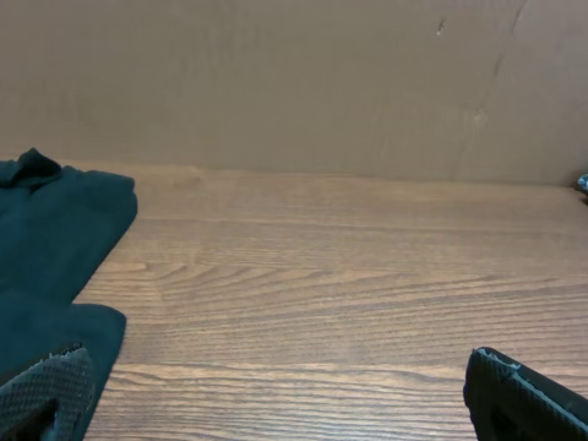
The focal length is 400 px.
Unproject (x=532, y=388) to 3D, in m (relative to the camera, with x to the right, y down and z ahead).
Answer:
(0.044, 0.031, 0.074)

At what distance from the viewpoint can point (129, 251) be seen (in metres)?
0.402

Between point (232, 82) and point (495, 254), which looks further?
point (232, 82)

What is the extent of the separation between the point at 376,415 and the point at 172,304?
187 mm

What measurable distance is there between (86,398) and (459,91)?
23.81 inches

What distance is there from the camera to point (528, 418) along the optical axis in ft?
0.243

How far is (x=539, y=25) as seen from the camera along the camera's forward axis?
0.532m

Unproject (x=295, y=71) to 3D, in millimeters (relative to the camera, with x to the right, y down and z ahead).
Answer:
(2, -199, 534)

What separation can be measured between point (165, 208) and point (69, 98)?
21.5 cm

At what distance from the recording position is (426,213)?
547 millimetres

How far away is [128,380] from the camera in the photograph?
272 millimetres

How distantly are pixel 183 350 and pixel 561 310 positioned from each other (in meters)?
0.362

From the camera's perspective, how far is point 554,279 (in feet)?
1.450

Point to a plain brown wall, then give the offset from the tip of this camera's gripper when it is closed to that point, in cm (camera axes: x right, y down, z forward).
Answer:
[252,74], offset (-5.1, -23.0, 43.5)

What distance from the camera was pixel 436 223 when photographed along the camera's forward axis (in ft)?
1.725

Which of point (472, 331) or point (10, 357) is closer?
point (10, 357)

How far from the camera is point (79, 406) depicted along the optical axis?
88mm

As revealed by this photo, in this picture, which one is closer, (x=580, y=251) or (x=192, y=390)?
(x=192, y=390)
